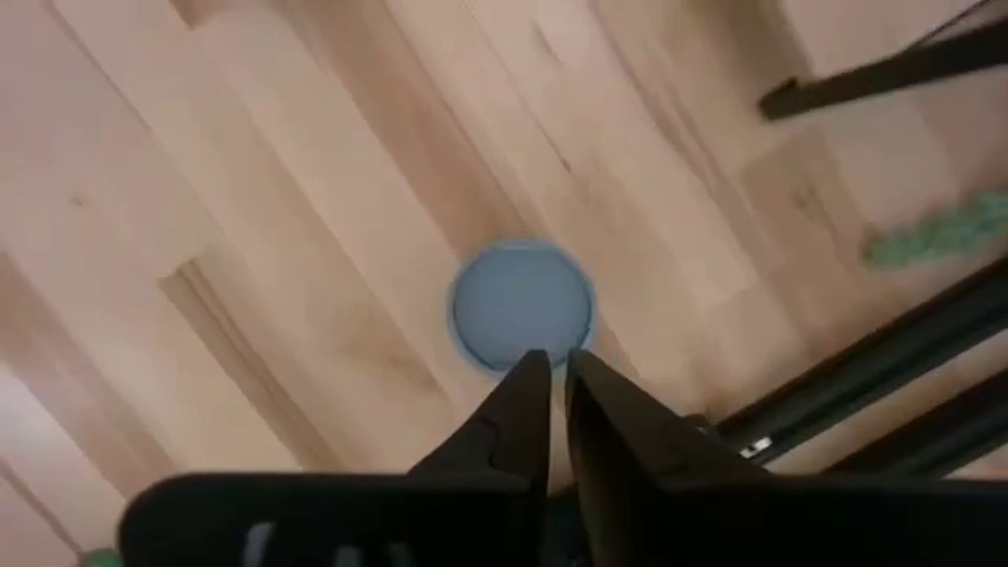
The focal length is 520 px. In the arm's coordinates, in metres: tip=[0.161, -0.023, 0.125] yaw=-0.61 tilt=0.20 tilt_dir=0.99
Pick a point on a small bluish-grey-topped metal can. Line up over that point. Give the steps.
Small bluish-grey-topped metal can: pixel (523, 304)
Going straight down, the gripper lands at: (531, 275)
Offset right in the picture ≈ -0.004 m
Offset up in the picture ≈ -0.016 m
Picture right, in the arm's axes = (cos(yaw), sin(yaw)) = (cos(-0.61), sin(-0.61)) = (0.820, -0.573)
Picture up, in the arm's axes = (-sin(yaw), cos(yaw)) = (0.573, 0.820)
Move = offset right × picture right + offset up × picture up = -0.004 × (0.820, -0.573) + (-0.016) × (0.573, 0.820) = (-0.012, -0.011) m
Target = tip + move = (0.161, -0.023) + (-0.012, -0.011) = (0.149, -0.034) m
Length of the move = √((-0.012)² + (-0.011)²) = 0.016 m
Lined up already (within 0.02 m)? 0.016 < 0.02, so yes
